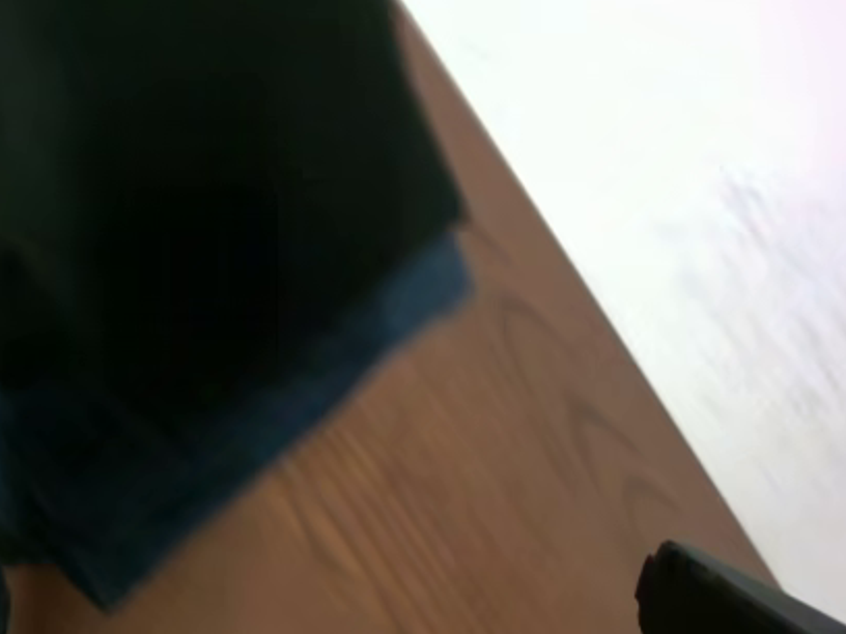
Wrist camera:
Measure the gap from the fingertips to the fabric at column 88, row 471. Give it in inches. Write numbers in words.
seven inches
